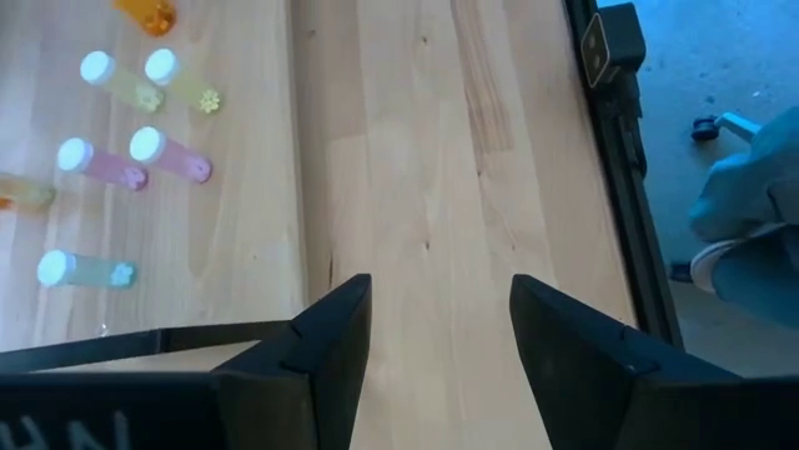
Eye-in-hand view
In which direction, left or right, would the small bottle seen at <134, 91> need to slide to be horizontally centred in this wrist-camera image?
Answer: right
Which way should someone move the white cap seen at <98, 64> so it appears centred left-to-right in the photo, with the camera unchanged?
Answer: right
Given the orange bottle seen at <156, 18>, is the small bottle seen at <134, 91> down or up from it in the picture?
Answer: down
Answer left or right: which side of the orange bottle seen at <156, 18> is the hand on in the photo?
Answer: right
